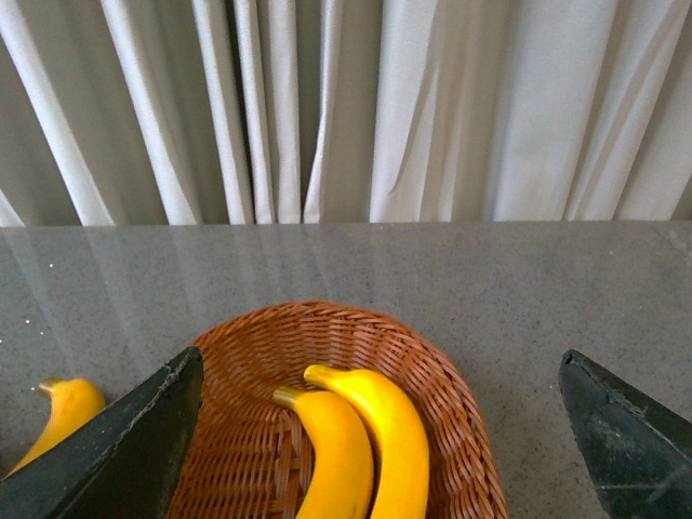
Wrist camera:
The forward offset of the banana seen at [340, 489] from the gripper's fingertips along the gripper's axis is 7.3 centimetres.
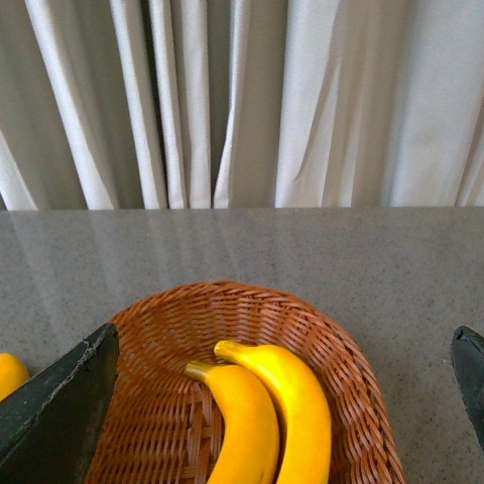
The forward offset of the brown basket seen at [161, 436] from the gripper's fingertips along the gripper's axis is 11.4 centimetres.
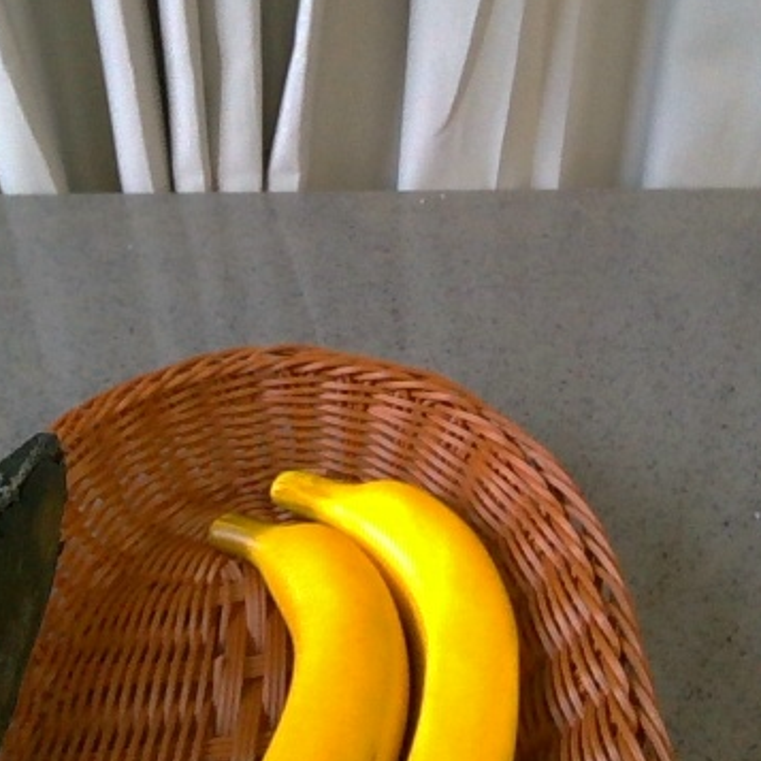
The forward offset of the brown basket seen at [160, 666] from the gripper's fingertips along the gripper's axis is 11.6 centimetres.
